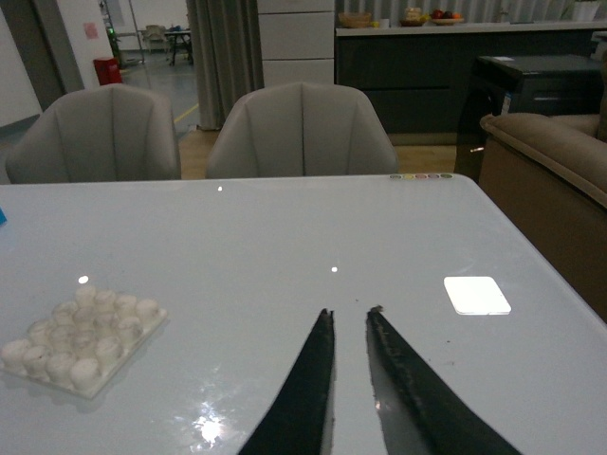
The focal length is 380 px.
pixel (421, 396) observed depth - 7cm
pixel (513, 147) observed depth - 139cm
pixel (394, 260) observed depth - 58cm
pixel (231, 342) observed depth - 44cm
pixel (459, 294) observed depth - 51cm
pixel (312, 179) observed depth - 87cm
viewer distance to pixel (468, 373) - 40cm
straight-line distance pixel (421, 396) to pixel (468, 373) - 38cm
